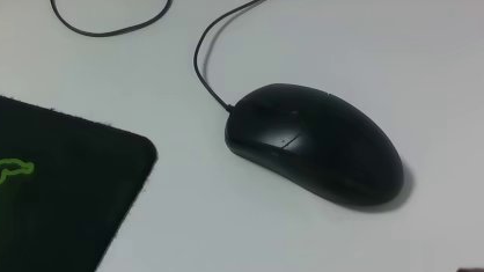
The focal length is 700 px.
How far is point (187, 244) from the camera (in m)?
0.417
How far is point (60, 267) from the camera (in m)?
0.413
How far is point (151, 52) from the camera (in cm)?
52.0
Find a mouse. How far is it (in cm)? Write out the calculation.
Position in the image: (313, 144)
Endpoints: (239, 101), (403, 184)
Apparent size = sqrt((403 - 239)^2 + (184 - 101)^2) = 184 px
Physical size ≈ 11.1 cm
Distance from the camera = focal length * physical size / apparent size = 700 * 11.1 / 184 = 42.2 cm
